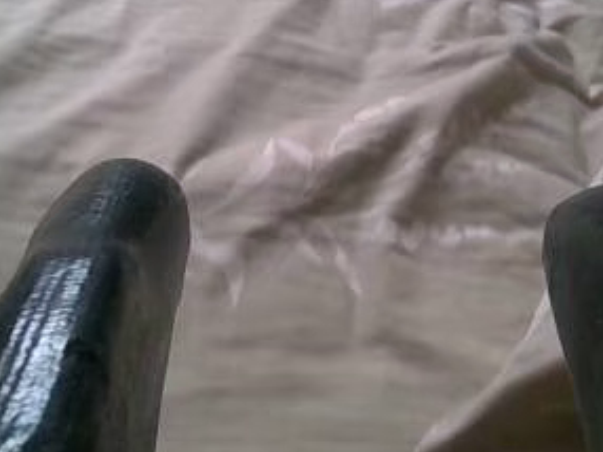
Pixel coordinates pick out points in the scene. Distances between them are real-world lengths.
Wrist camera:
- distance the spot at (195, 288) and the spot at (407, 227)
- I get 110 mm.
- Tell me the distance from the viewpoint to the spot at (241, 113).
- I'd estimate 457 mm.
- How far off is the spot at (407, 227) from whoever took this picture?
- The spot at (407, 227) sits about 421 mm away.
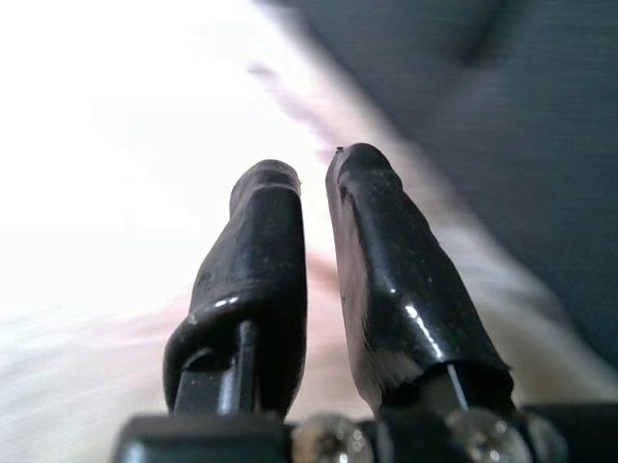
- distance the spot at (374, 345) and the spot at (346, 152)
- I get 45 mm.
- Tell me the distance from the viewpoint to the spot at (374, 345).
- I'd estimate 62 mm.
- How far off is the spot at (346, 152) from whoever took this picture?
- The spot at (346, 152) sits about 88 mm away.
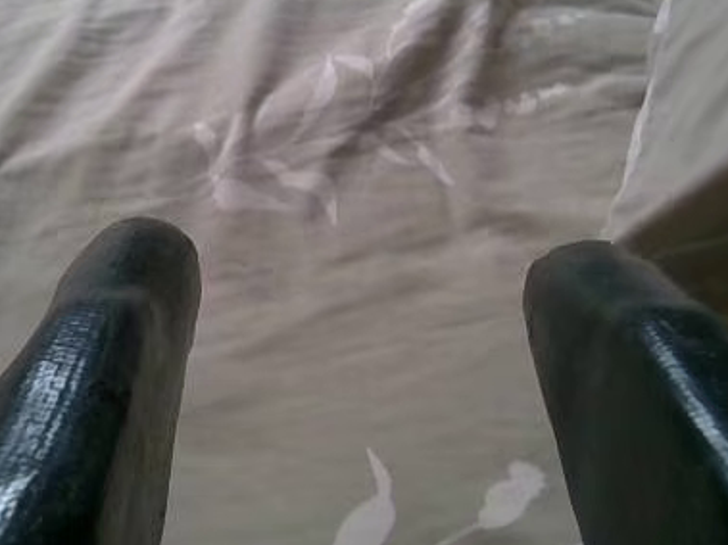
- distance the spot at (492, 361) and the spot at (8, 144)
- I get 279 mm.
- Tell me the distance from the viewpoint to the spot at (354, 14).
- I'd estimate 421 mm.
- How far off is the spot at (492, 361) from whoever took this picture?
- The spot at (492, 361) sits about 326 mm away.
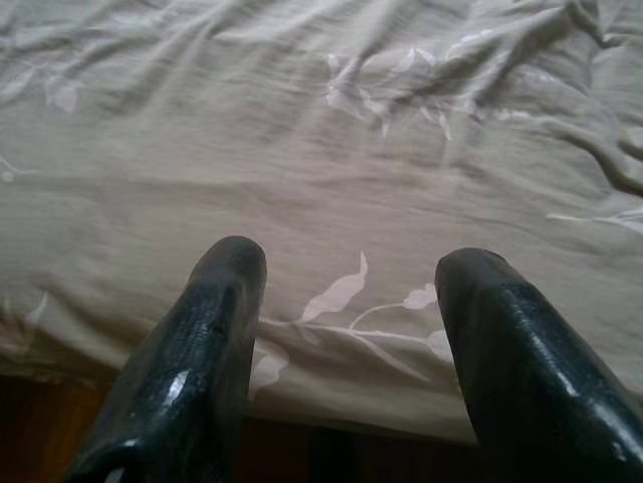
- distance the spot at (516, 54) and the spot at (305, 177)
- I get 233 mm.
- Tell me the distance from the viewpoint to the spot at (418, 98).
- I'd estimate 359 mm.
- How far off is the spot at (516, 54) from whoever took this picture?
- The spot at (516, 54) sits about 373 mm away.
